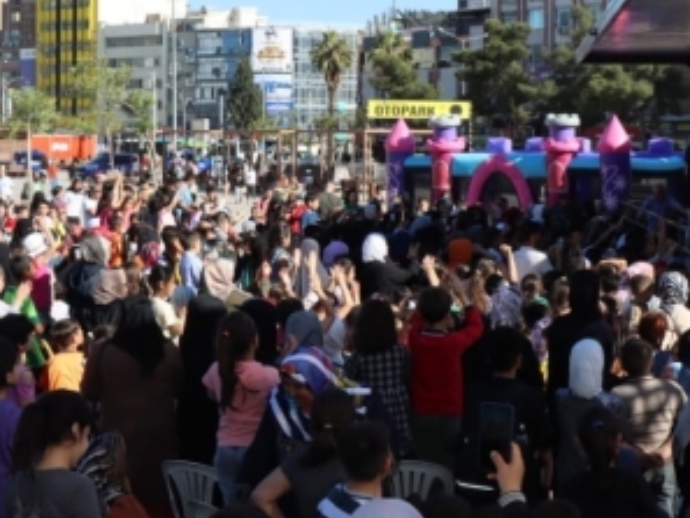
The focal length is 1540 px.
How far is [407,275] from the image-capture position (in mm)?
12305

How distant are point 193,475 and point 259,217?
18573 millimetres

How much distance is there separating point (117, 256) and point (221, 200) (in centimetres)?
3279

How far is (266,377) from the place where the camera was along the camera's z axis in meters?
6.87

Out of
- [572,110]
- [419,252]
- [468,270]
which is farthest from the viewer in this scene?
[572,110]

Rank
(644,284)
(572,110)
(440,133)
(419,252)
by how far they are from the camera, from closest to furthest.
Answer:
(644,284)
(419,252)
(440,133)
(572,110)

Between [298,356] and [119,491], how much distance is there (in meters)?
1.42

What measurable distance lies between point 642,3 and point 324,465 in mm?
8088

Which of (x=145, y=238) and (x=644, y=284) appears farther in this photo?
(x=145, y=238)

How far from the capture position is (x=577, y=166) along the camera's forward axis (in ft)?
79.0

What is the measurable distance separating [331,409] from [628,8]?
8068mm

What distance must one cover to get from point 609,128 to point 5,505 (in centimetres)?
1523

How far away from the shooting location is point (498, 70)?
78695mm

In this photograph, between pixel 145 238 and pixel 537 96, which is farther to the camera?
pixel 537 96

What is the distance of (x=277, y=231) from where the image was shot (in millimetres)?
15717

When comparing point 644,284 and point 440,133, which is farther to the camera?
point 440,133

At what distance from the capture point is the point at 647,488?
535 cm

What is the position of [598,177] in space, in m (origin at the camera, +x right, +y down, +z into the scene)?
(3.92, -1.26, 23.80)

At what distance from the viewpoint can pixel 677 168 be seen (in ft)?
80.3

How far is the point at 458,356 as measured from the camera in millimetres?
7334

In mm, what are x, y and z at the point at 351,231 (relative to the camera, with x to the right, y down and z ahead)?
(80, -317, 17453)

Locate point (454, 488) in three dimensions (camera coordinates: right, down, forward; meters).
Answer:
(0.49, 1.04, 7.00)

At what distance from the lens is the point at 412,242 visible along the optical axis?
16194 millimetres
